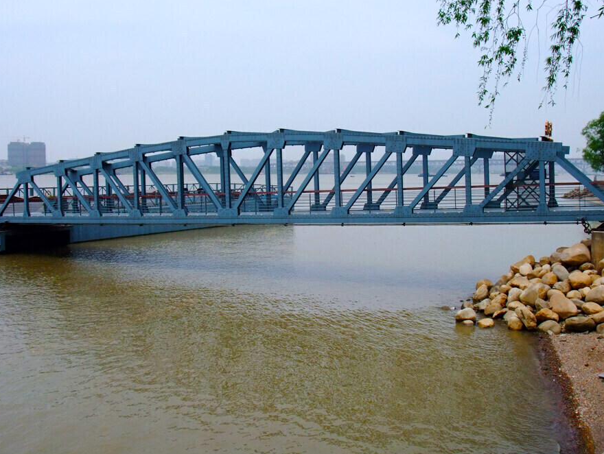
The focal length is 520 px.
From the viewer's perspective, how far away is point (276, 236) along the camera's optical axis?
134ft

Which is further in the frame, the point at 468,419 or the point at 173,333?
the point at 173,333

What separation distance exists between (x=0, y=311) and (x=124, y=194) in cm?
1129

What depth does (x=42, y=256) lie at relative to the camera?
3097cm

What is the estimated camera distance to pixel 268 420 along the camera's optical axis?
10.0 metres

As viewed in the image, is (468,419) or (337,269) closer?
(468,419)

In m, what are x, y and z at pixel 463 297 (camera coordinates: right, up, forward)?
(5.65, -2.47, 18.16)

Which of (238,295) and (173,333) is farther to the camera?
(238,295)

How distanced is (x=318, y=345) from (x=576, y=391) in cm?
628

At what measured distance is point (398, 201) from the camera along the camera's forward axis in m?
21.3

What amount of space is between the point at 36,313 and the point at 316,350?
34.4ft

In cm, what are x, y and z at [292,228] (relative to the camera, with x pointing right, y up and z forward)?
(-91, -7, 4854)

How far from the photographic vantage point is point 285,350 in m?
13.9

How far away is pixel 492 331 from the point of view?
14.6m

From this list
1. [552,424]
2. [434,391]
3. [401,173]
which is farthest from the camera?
[401,173]

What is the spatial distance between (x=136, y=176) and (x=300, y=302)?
12.9m

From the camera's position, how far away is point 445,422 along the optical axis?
9.65m

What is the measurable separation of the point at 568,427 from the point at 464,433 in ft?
5.86

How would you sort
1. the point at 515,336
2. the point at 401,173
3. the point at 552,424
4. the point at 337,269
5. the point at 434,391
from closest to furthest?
the point at 552,424 → the point at 434,391 → the point at 515,336 → the point at 401,173 → the point at 337,269

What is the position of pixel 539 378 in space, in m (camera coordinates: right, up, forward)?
(5.12, -3.26, 11.25)

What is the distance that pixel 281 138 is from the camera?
75.9 feet

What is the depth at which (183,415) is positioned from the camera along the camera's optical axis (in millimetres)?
10350

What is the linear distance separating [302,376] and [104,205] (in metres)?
27.8
